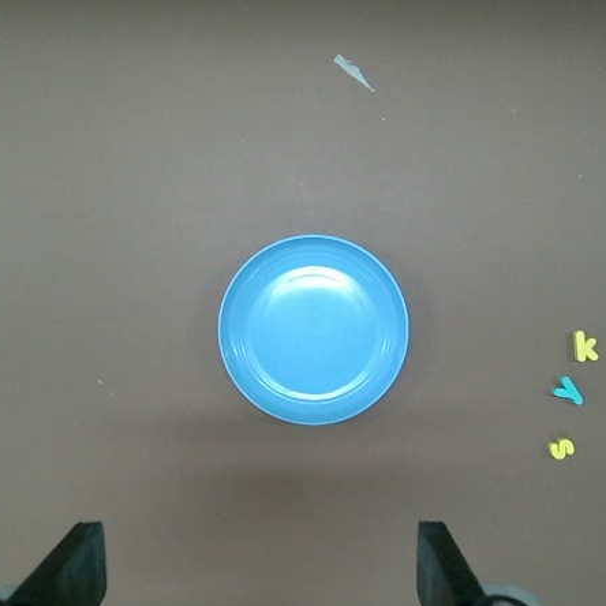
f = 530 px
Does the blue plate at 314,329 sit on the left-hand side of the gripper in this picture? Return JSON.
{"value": false}
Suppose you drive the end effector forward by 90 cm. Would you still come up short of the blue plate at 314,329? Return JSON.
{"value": false}
